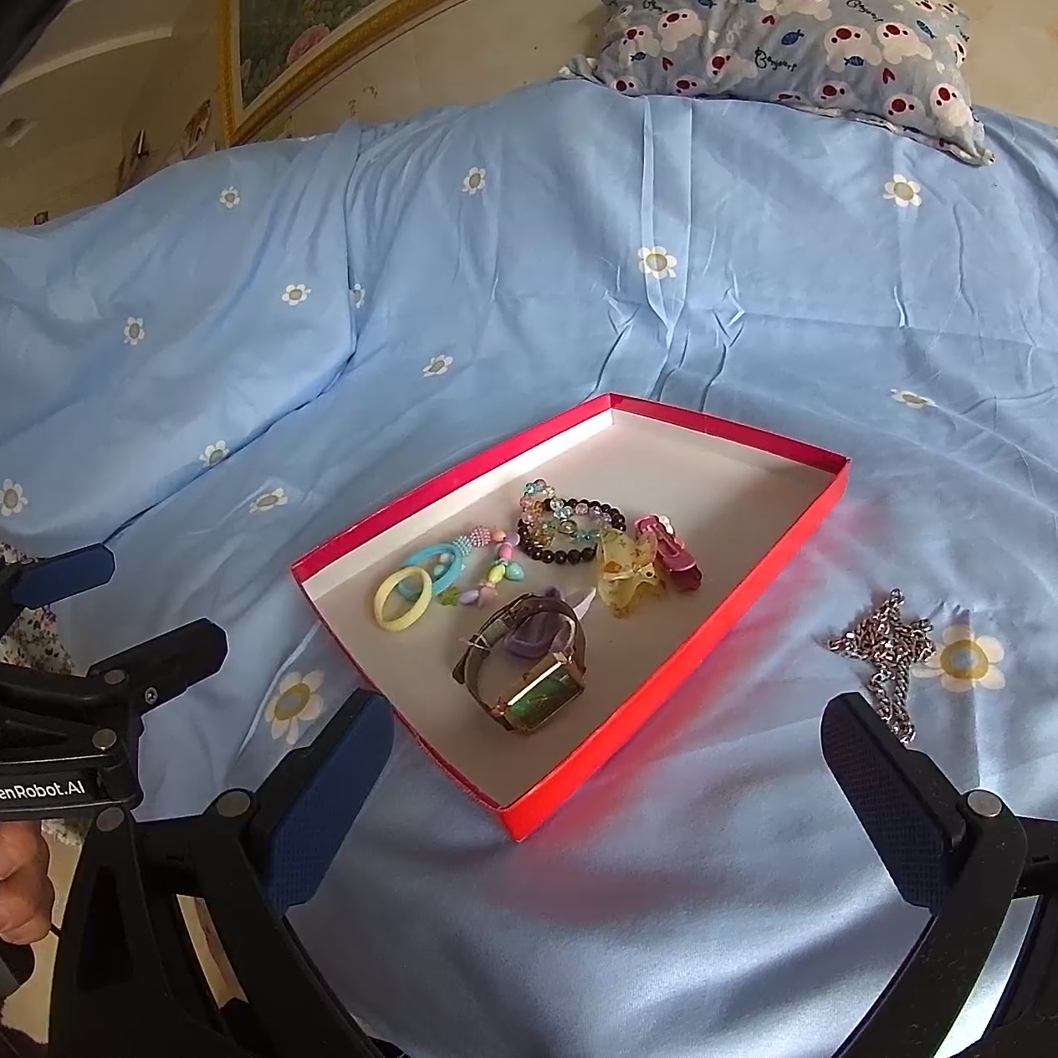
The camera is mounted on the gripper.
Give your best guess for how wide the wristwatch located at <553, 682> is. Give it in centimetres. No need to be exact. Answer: I'd estimate 6 centimetres.
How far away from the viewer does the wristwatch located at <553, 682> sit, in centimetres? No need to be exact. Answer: I'd say 19 centimetres.
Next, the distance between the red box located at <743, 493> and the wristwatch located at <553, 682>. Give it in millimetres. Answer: Somewhere around 192 millimetres.
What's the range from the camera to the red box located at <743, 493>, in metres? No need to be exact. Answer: 0.32 metres.
